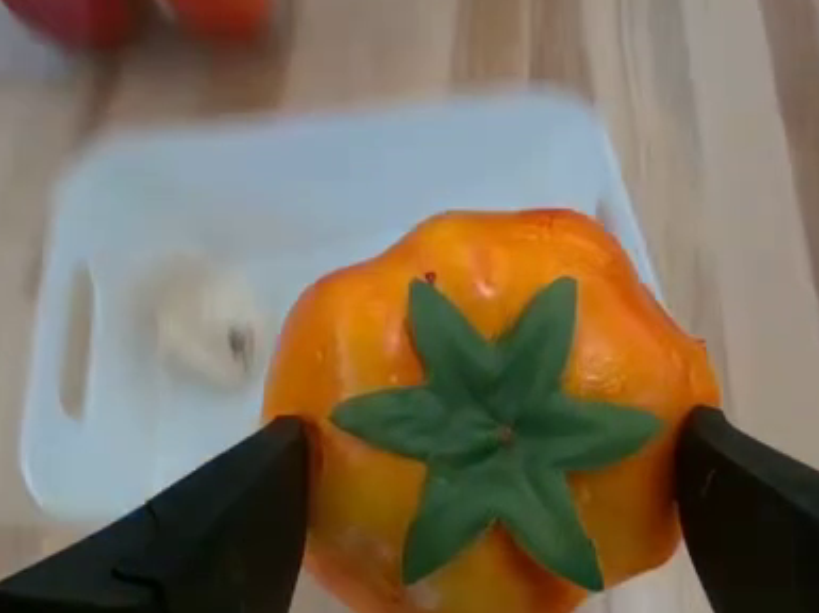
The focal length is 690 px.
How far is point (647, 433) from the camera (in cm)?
9.9
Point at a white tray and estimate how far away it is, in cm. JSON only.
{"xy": [286, 194], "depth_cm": 28.2}
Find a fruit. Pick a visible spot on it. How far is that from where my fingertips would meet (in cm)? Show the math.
Where the fingertips would meet: pixel (490, 446), depth: about 10.9 cm
Fruit: pixel (490, 375), depth: about 10.1 cm
Ahead = object depth - fingertip depth = 10.1 - 10.9 = -0.8 cm
Right of the fingertips: about -0.1 cm
Down from the fingertips: about -1.2 cm
Straight-line distance = sqrt(ahead^2 + right^2 + down^2) = sqrt((-0.8)^2 + (-0.1)^2 + (-1.2)^2) = 1.4 cm
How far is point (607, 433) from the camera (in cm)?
9.9
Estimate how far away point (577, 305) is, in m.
0.104
